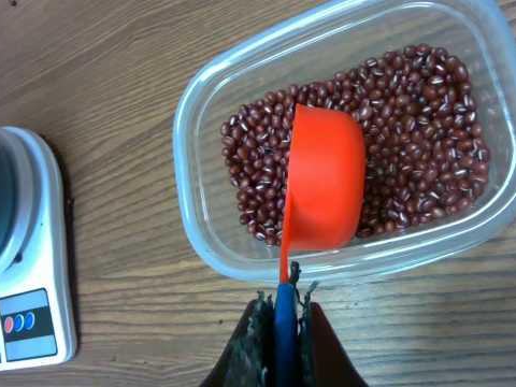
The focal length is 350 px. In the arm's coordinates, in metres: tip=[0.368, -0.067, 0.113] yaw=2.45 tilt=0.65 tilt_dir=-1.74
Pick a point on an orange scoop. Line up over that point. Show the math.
Orange scoop: pixel (326, 177)
Spot straight below the gripper: (370, 274)
Error right in the image ≈ 0.001 m
Error up in the image ≈ 0.043 m
Image right, in the arm's axes = (cos(yaw), sin(yaw)) = (cos(2.45), sin(2.45)) = (-0.770, 0.638)
Image up, in the arm's axes = (-sin(yaw), cos(yaw)) = (-0.638, -0.770)
Move = error right × image right + error up × image up = 0.001 × (-0.770, 0.638) + 0.043 × (-0.638, -0.770) = (-0.028, -0.032) m
Goal = tip + move = (0.368, -0.067) + (-0.028, -0.032) = (0.340, -0.099) m
Length of the move = √((-0.028)² + (-0.032)²) = 0.043 m
Already lined up (within 0.02 m)? 0.043 ≥ 0.02, so no
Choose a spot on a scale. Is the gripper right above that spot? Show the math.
Scale: pixel (15, 333)
Spot straight below the gripper: (370, 274)
Error right in the image ≈ -0.304 m
Error up in the image ≈ -0.065 m
Image right, in the arm's axes = (cos(yaw), sin(yaw)) = (cos(2.45), sin(2.45)) = (-0.770, 0.638)
Image up, in the arm's axes = (-sin(yaw), cos(yaw)) = (-0.638, -0.770)
Move = error right × image right + error up × image up = -0.304 × (-0.770, 0.638) + (-0.065) × (-0.638, -0.770) = (0.276, -0.144) m
Goal = tip + move = (0.368, -0.067) + (0.276, -0.144) = (0.644, -0.211) m
Length of the move = √(0.276² + (-0.144)²) = 0.311 m
Lined up (within 0.02 m)? 0.311 ≥ 0.02, so no
